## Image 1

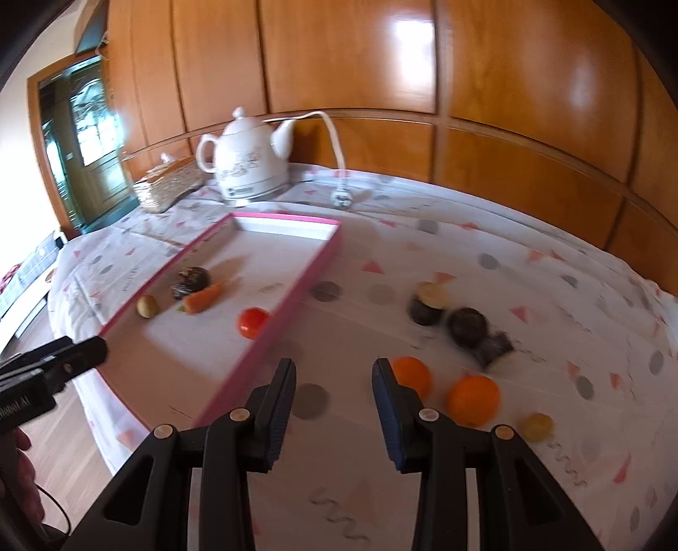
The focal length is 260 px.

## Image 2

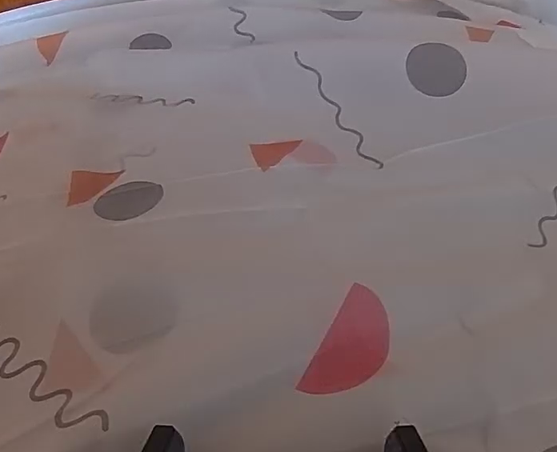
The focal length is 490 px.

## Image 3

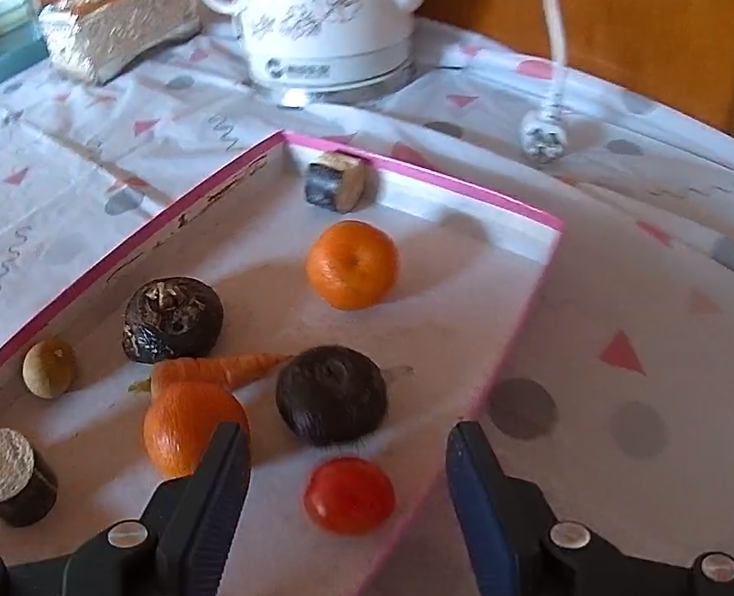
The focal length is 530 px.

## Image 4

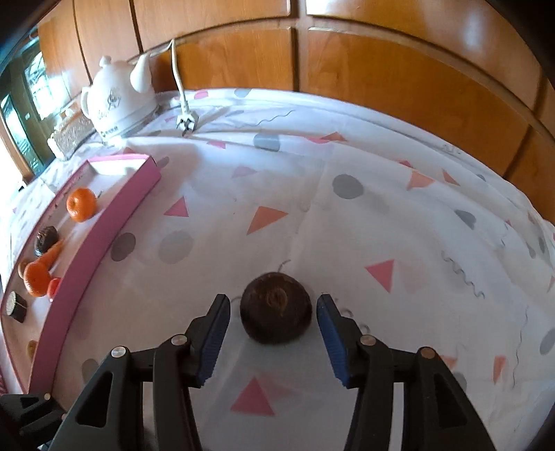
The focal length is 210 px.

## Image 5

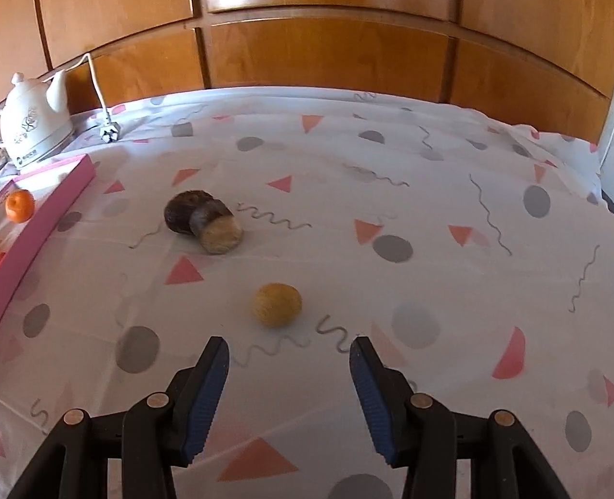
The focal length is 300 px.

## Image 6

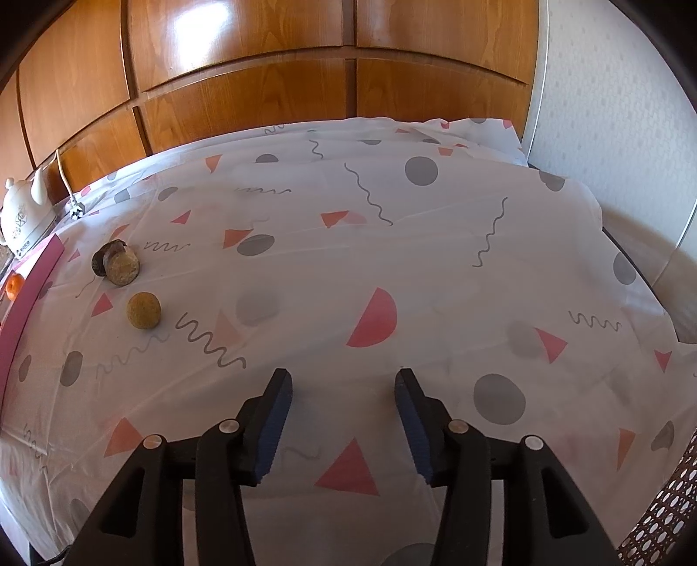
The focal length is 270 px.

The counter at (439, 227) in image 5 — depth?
22.7 cm
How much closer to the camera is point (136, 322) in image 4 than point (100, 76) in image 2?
17.3 cm
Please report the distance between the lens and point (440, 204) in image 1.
39.1 cm
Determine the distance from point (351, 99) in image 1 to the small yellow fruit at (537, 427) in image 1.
54.4 cm
